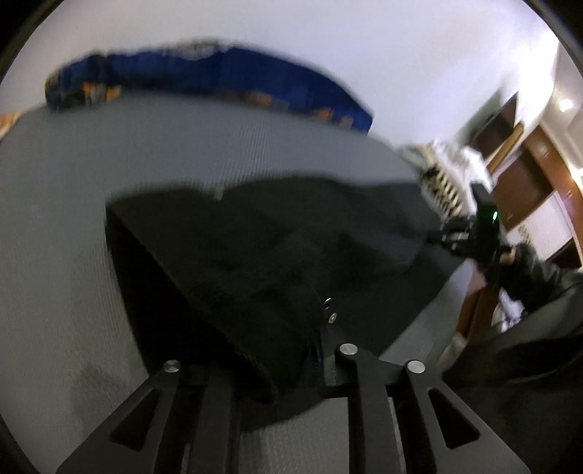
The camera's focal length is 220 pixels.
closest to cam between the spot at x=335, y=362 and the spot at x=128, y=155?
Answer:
The spot at x=335, y=362.
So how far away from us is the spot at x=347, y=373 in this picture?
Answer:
Roughly 7 centimeters.
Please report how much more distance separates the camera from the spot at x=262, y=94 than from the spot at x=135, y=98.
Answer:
Roughly 12 centimeters.
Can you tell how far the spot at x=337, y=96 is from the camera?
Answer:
Roughly 46 centimeters.
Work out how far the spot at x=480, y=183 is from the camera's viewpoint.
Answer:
Roughly 28 centimeters.
